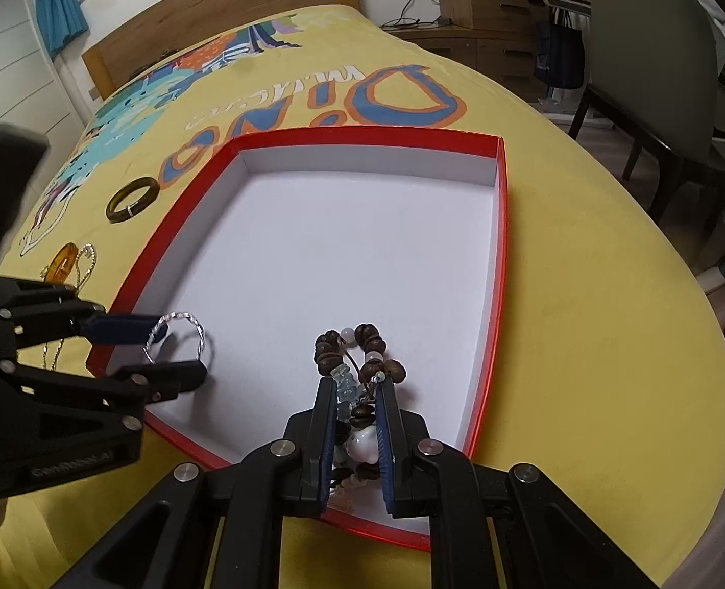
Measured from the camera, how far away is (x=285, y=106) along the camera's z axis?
0.324m

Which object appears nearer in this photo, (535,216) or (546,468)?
(546,468)

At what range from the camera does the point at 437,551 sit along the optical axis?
0.147ft

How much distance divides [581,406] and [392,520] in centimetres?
9.6

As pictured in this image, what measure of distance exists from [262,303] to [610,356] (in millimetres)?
192

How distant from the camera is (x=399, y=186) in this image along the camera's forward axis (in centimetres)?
20.4

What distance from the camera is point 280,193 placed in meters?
0.226

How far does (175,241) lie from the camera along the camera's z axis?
190 millimetres

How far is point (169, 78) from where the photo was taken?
2.878 feet

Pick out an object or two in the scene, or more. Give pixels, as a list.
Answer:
- brown bead bracelet (333, 346)
- chair (655, 60)

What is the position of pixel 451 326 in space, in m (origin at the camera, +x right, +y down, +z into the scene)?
(0.042, 0.015, 0.145)

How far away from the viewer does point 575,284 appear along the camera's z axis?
145 millimetres

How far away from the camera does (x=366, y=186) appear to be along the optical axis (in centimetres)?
21.0

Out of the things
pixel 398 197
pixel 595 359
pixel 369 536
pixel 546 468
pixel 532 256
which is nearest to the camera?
pixel 369 536

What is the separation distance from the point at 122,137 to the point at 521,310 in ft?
2.863

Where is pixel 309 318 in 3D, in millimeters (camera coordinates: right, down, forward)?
(-28, 12, 163)

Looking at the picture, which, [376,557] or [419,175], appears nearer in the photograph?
[376,557]

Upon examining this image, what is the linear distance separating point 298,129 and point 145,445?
22.7 centimetres
